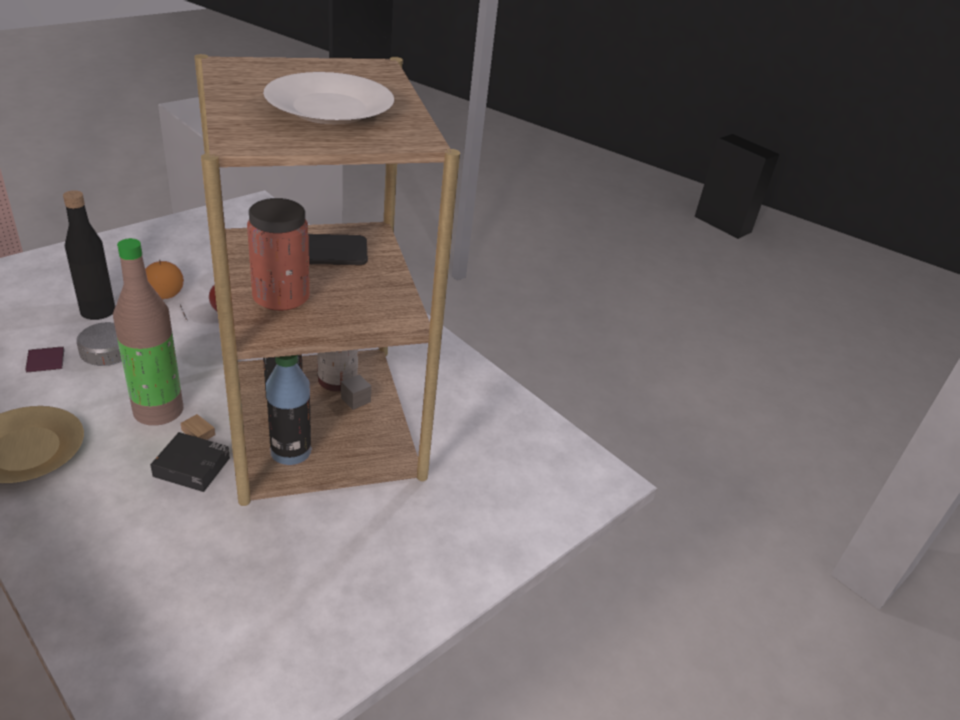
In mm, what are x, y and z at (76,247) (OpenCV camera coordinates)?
(-676, -189, 1361)

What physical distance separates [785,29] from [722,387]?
6.011 ft

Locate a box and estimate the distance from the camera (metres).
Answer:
[190, 461], 1.171 metres

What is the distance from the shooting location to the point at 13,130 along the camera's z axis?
3798 millimetres

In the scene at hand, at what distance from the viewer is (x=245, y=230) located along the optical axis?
48.36 inches

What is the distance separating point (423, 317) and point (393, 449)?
0.26 m

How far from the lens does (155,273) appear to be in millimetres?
1476

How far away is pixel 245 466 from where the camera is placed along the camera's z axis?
3.641 ft

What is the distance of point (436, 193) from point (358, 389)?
2.59 m

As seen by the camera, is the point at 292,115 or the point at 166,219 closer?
the point at 292,115

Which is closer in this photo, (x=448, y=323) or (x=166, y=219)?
(x=166, y=219)

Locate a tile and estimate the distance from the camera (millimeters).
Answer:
[44,359], 1340 millimeters

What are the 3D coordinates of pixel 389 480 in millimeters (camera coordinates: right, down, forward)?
(-136, 181, 1218)

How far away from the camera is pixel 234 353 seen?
0.99 meters

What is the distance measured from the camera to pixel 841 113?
3.65m

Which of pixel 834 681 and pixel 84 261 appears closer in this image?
pixel 84 261

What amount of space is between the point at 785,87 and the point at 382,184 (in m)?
1.91

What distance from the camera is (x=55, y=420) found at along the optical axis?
122.9 centimetres

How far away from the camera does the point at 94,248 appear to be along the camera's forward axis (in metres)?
1.38
